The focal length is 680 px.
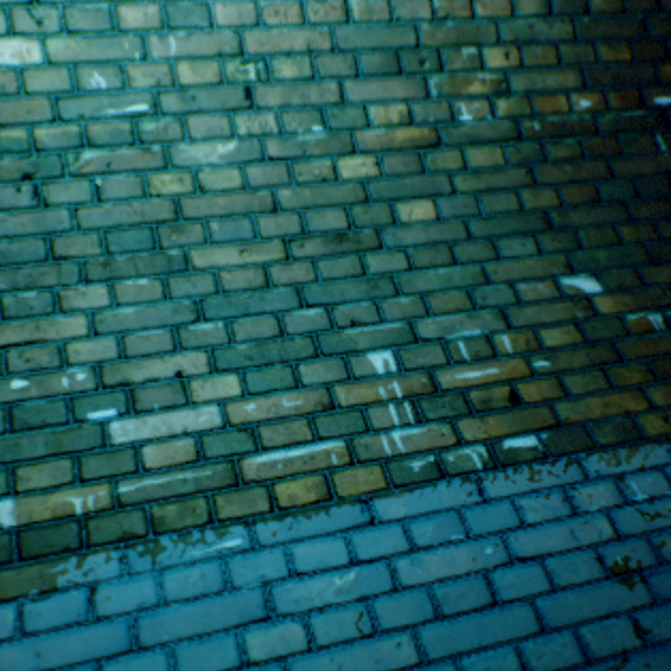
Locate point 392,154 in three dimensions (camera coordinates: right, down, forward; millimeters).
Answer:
(191, -587, 2504)

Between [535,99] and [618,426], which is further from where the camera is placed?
[535,99]

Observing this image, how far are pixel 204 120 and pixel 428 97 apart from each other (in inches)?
31.3

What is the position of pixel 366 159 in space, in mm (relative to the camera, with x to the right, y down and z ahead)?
(102, -568, 2477)

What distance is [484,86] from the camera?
2.68 meters

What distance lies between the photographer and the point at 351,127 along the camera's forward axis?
251cm

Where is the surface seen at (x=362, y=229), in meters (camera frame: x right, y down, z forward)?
(0.09, -0.32, 2.35)

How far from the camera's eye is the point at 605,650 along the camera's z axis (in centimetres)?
151

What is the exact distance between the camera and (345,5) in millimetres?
2613

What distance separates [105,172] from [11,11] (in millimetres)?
558

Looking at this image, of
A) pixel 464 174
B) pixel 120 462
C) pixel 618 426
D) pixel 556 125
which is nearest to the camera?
pixel 120 462

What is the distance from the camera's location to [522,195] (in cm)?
254

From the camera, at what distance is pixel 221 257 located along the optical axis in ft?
7.23

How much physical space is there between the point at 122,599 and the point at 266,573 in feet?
1.10

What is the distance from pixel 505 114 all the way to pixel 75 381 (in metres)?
1.78

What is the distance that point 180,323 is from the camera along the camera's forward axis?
205 cm

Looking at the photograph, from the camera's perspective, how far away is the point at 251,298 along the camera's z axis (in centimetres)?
214

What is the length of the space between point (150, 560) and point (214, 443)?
1.20 ft

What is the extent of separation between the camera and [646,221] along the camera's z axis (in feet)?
8.45

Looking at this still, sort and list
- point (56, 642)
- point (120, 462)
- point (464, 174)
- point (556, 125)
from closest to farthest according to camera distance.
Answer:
point (56, 642)
point (120, 462)
point (464, 174)
point (556, 125)

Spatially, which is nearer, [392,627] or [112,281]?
[392,627]

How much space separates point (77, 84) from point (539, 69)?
1.62 meters

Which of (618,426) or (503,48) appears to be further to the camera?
(503,48)
